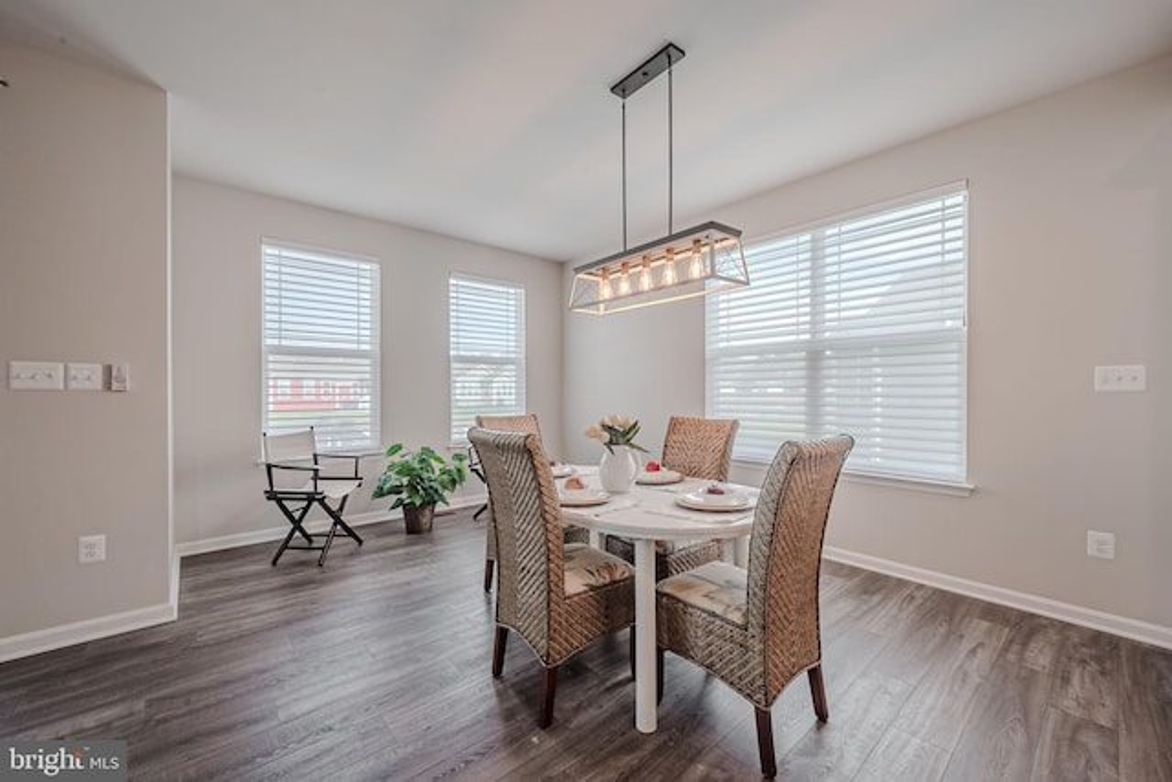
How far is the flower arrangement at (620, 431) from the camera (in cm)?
225.2
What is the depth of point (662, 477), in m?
2.487
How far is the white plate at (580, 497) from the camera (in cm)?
203.5
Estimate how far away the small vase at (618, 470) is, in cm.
225.0
